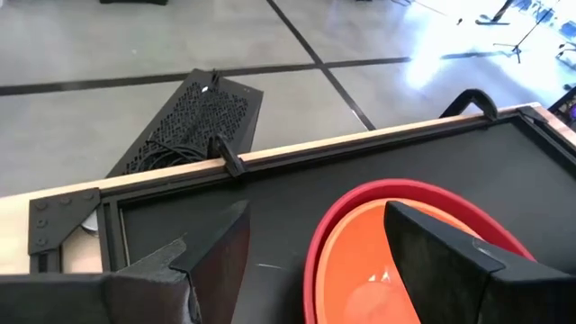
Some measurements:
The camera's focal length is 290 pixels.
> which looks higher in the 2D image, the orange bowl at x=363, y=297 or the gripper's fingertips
the gripper's fingertips
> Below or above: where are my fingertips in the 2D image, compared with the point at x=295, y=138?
below
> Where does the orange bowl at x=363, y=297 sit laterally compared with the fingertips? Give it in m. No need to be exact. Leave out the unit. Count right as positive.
0.07
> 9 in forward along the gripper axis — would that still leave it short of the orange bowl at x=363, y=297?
no
